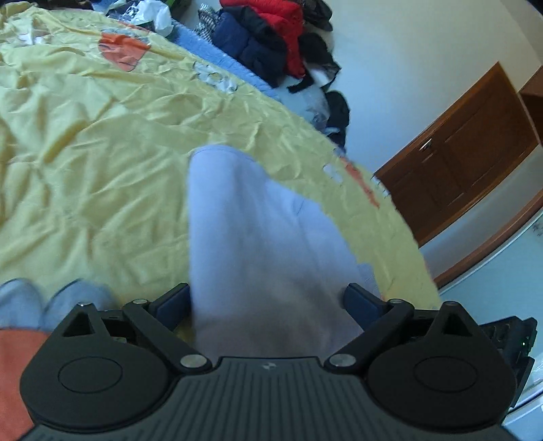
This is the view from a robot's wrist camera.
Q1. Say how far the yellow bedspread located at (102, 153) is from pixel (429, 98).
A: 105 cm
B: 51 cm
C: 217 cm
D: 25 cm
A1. C

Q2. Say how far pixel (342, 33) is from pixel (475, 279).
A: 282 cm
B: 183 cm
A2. B

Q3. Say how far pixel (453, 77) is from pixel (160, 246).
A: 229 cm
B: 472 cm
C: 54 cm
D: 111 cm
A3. A

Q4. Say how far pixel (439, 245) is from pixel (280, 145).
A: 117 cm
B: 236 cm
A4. B

